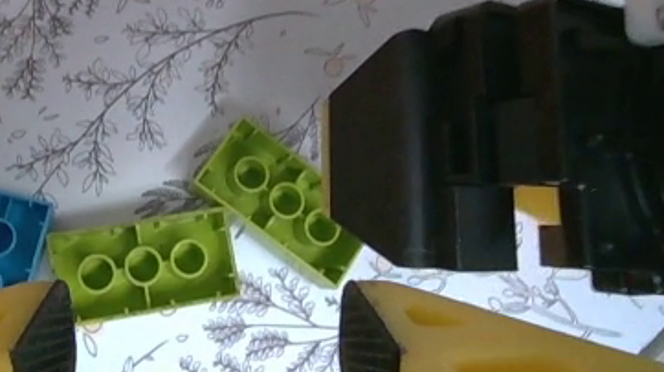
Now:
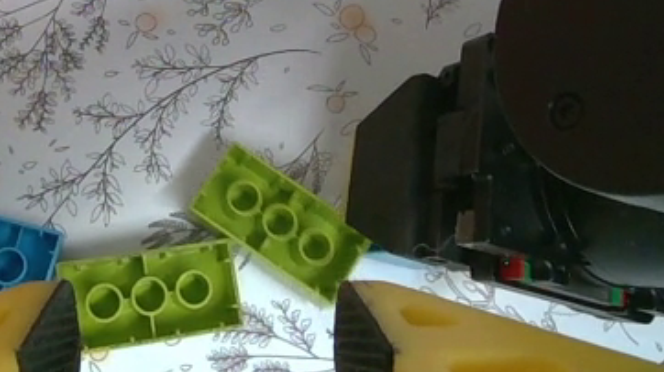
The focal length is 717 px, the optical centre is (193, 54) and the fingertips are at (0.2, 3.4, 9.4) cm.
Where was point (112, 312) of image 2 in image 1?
[105, 283]
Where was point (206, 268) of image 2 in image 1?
[201, 237]
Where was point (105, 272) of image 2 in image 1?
[97, 242]
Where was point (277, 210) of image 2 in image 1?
[283, 188]
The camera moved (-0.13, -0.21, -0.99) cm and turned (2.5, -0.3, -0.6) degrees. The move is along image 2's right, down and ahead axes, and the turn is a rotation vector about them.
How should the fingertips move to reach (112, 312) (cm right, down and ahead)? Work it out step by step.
In image 1: (105, 283)
Lens distortion: small
Without the rotation = (105, 283) rotated by (-2.5, 0.3, 0.6) degrees = (105, 317)
Parallax in x = 105 − 112 = -7 px, too small to triangulate
Depth by eye ≈ 25.4 cm
Right of the camera = (x − centre x) × depth ÷ focal length = (112 − 193) × 25.4 ÷ 717 = -2.9 cm
Down from the camera = (y − centre y) × depth ÷ focal length = (312 − 54) × 25.4 ÷ 717 = 9.1 cm
From the fingertips = (right, down, depth) − fingertips = (-2.9, 9.1, 25.4) − (0.2, 3.4, 9.4) = (-3.1, 5.7, 16.0) cm
Would closing now pinch that exact spot? no
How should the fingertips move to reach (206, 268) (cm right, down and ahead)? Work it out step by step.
In image 1: (201, 237)
Lens distortion: small
Without the rotation = (201, 237) rotated by (-2.5, 0.3, 0.6) degrees = (203, 271)
Parallax in x = 203 − 206 = -3 px, too small to triangulate
Depth by eye ≈ 26.3 cm
Right of the camera = (x − centre x) × depth ÷ focal length = (206 − 193) × 26.3 ÷ 717 = 0.5 cm
Down from the camera = (y − centre y) × depth ÷ focal length = (268 − 54) × 26.3 ÷ 717 = 7.8 cm
From the fingertips = (right, down, depth) − fingertips = (0.5, 7.8, 26.3) − (0.2, 3.4, 9.4) = (0.3, 4.4, 16.9) cm
Would closing now pinch that exact spot? no
